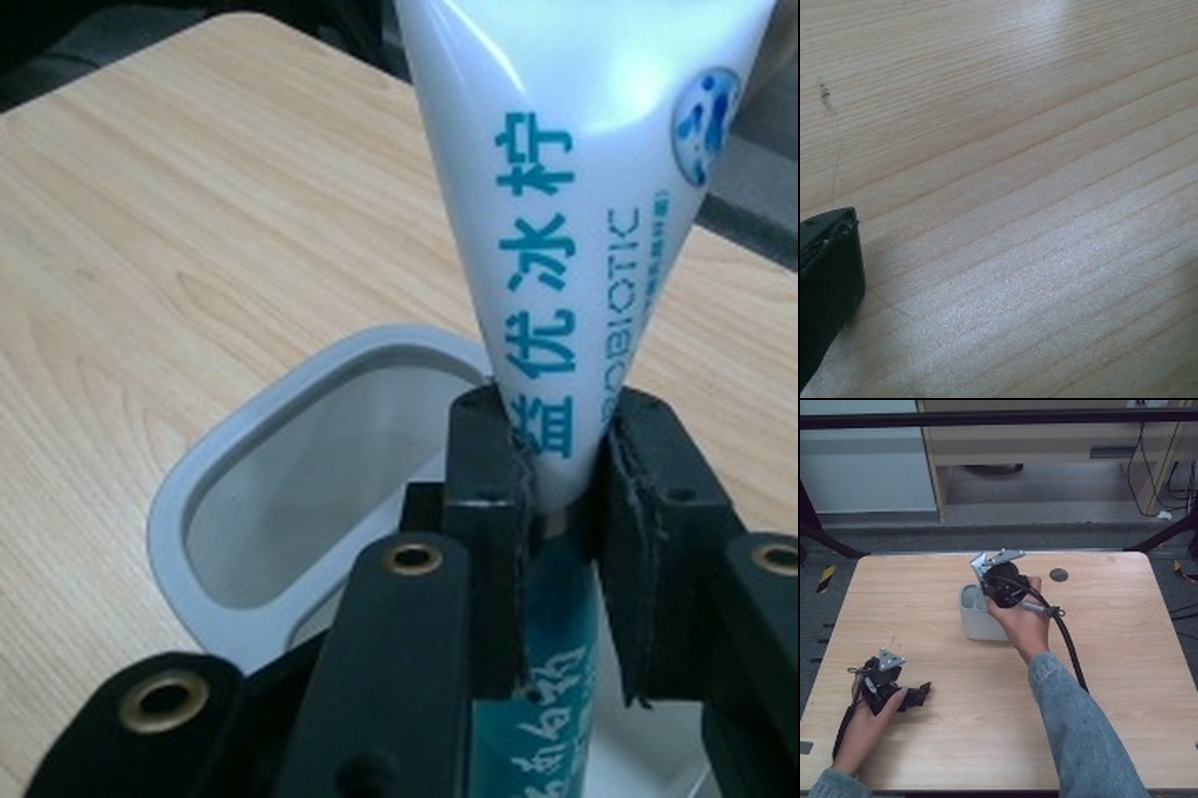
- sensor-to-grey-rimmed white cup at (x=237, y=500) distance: 5.9 inches.
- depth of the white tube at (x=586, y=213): 2.8 inches.
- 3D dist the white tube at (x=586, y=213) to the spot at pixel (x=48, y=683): 8.9 inches.
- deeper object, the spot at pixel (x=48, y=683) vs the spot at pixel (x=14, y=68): The spot at pixel (x=14, y=68).
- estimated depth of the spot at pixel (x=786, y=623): 2.3 inches.
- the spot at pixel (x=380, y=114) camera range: 15.6 inches.
